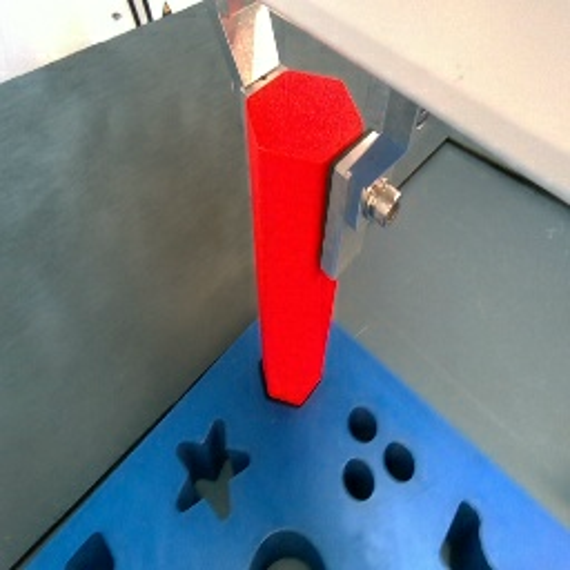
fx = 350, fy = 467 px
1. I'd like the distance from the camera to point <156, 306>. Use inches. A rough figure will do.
I'd say 11 inches.
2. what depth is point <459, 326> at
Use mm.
317 millimetres.
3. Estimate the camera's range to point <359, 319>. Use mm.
Depth: 324 millimetres.
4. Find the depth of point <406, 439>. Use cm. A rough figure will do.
Around 21 centimetres.
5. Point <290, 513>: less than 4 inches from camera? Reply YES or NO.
NO
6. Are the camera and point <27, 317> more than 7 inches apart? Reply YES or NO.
YES
